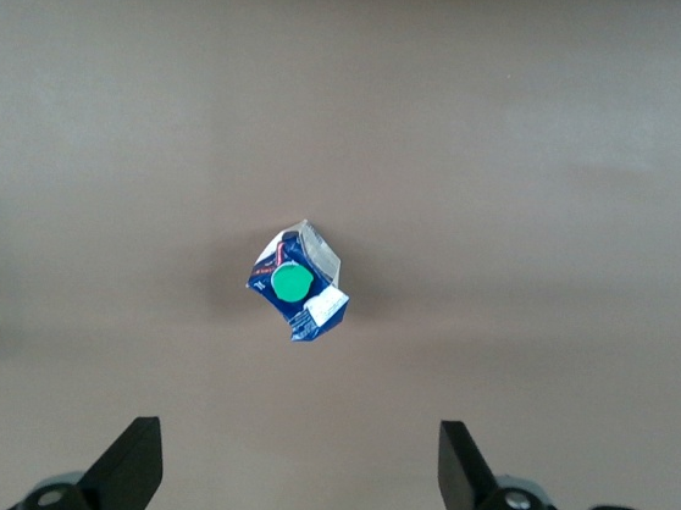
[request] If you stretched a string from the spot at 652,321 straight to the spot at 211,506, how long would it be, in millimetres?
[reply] About 653 mm.
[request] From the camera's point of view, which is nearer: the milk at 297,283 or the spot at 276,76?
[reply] The milk at 297,283.
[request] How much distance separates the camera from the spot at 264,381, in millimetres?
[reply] About 618 mm.
